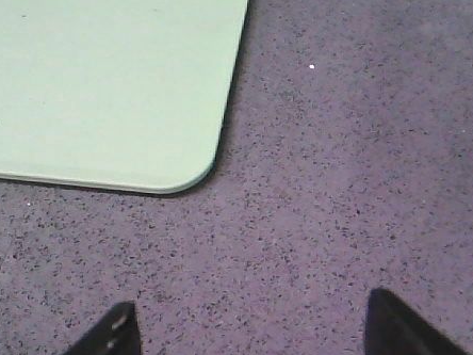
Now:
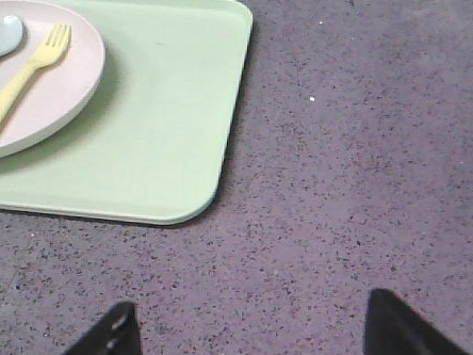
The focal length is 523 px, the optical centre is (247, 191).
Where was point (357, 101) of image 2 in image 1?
[358, 69]
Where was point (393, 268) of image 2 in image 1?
[393, 236]
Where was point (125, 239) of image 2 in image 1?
[122, 208]
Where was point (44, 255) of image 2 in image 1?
[40, 224]
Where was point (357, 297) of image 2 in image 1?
[356, 266]
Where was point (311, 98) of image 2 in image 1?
[311, 66]
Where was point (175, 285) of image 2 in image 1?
[173, 254]
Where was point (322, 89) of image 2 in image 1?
[322, 56]
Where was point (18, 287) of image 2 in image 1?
[15, 256]
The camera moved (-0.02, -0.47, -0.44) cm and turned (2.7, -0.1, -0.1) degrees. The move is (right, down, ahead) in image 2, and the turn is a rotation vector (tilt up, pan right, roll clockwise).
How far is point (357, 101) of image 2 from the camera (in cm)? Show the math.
In image 1: (358, 69)
Lens distortion: small
Corrected for the turn = (358, 69) rotated by (-2.7, 0.1, 0.1) degrees = (358, 95)
Disparity in y = 95 - 101 = -6 px, too small to triangulate
Depth by eye ≈ 43.1 cm
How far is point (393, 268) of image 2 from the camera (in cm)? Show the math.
In image 1: (393, 236)
Lens distortion: small
Corrected for the turn = (393, 236) rotated by (-2.7, 0.1, 0.1) degrees = (395, 261)
Disparity in y = 261 - 268 = -7 px, too small to triangulate
Depth by eye ≈ 33.1 cm
